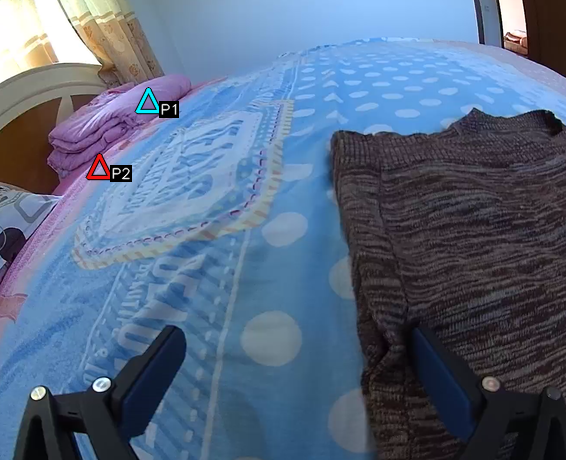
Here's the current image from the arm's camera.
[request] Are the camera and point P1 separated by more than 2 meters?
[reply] No
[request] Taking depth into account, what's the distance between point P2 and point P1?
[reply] 0.362 meters
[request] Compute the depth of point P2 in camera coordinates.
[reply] 0.511 meters
